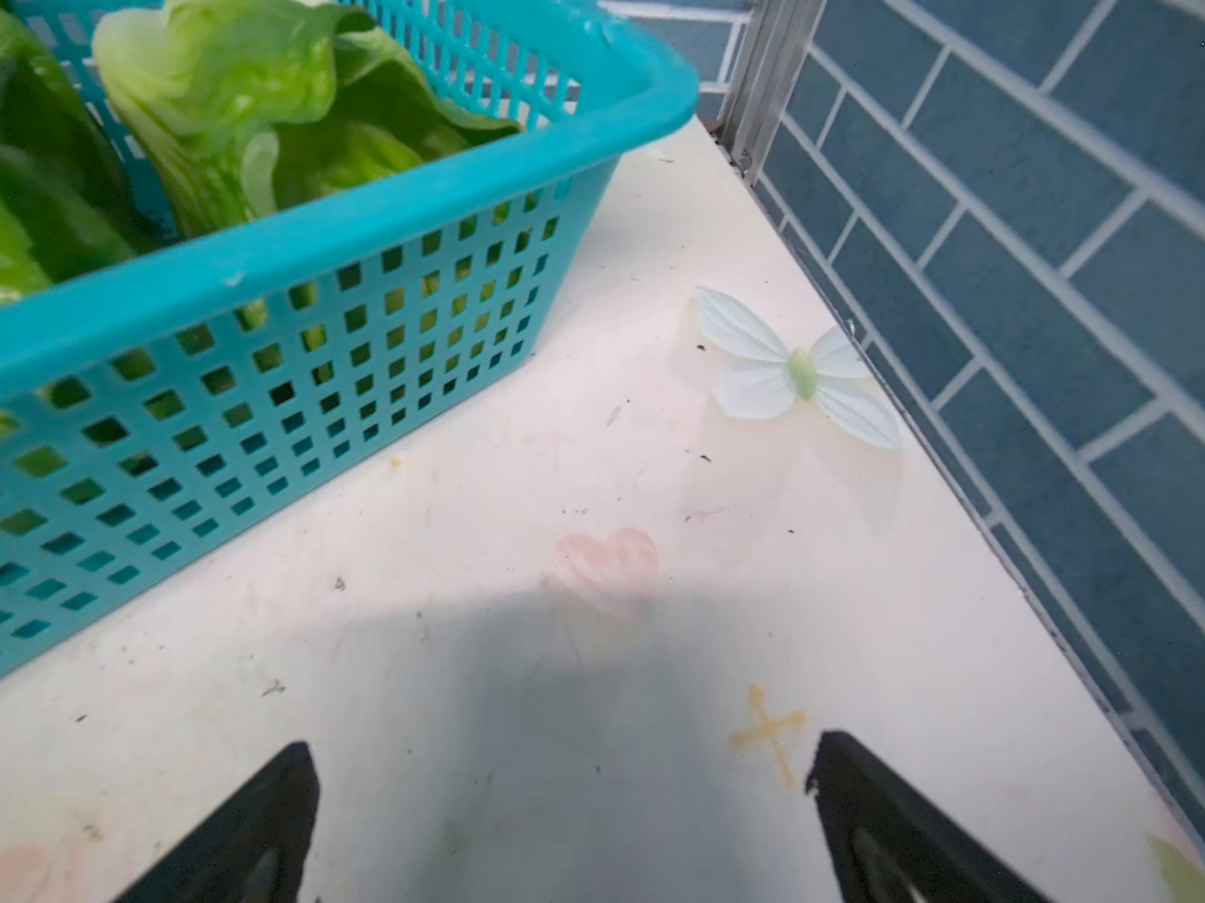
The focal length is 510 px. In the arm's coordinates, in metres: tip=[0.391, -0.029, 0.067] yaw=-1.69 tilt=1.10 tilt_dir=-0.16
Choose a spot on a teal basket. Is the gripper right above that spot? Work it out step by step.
Teal basket: at (17, 500)
Spot straight below the gripper: (539, 792)
Error right in the picture ≈ -0.108 m
Error up in the picture ≈ 0.036 m
Picture right, in the arm's axes = (cos(yaw), sin(yaw)) = (cos(-1.69), sin(-1.69)) = (-0.119, -0.993)
Picture up, in the arm's axes = (-sin(yaw), cos(yaw)) = (0.993, -0.119)
Move = error right · picture right + error up · picture up = -0.108 · (-0.119, -0.993) + 0.036 · (0.993, -0.119) = (0.049, 0.103) m
New position = tip + move = (0.391, -0.029) + (0.049, 0.103) = (0.440, 0.074) m
Distance to move = √(0.049² + 0.103²) = 0.114 m
Lined up (within 0.02 m)? 0.114 ≥ 0.02, so no
